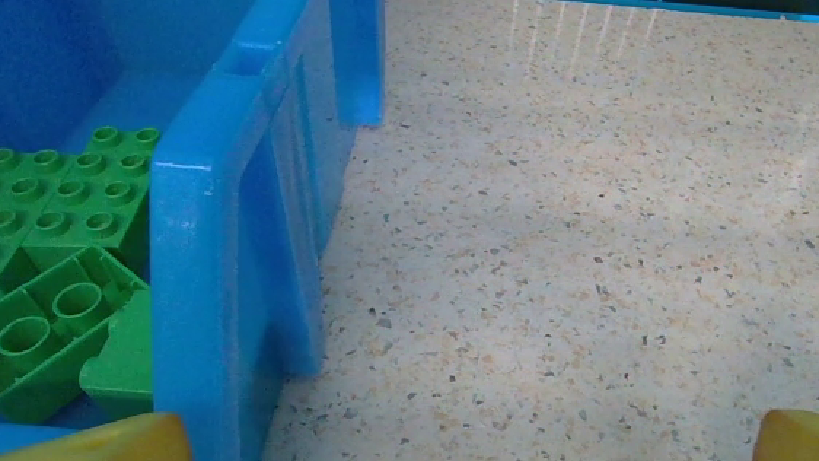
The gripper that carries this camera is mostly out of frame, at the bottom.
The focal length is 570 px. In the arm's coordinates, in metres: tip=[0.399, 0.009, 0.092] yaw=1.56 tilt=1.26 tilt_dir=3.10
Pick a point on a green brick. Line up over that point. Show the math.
Green brick: at (50, 323)
Where the gripper would land: below the image
Gap right in the image ~ -0.126 m
Gap up in the image ~ 0.065 m
Image right, in the arm's axes = (cos(yaw), sin(yaw)) = (cos(1.56), sin(1.56)) = (0.011, 1.000)
Image up, in the arm's axes = (-sin(yaw), cos(yaw)) = (-1.000, 0.011)
Move = gap right * image right + gap up * image up = -0.126 * (0.011, 1.000) + 0.065 * (-1.000, 0.011) = (-0.066, -0.125) m
Goal = tip + move = (0.399, 0.009) + (-0.066, -0.125) = (0.333, -0.116) m
Length of the move = sqrt((-0.066)**2 + (-0.125)**2) = 0.141 m
Lined up before moving (within 0.02 m)? 0.141 >= 0.02, so no
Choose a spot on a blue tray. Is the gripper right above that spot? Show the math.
Blue tray: at (196, 6)
Where the gripper would land: below the image
Gap right in the image ~ -0.123 m
Gap up in the image ~ 0.220 m
Image right, in the arm's axes = (cos(yaw), sin(yaw)) = (cos(1.56), sin(1.56)) = (0.011, 1.000)
Image up, in the arm's axes = (-sin(yaw), cos(yaw)) = (-1.000, 0.011)
Move = gap right * image right + gap up * image up = -0.123 * (0.011, 1.000) + 0.220 * (-1.000, 0.011) = (-0.221, -0.121) m
Goal = tip + move = (0.399, 0.009) + (-0.221, -0.121) = (0.178, -0.112) m
Length of the move = sqrt((-0.221)**2 + (-0.121)**2) = 0.252 m
Lined up (within 0.02 m)? 0.252 >= 0.02, so no
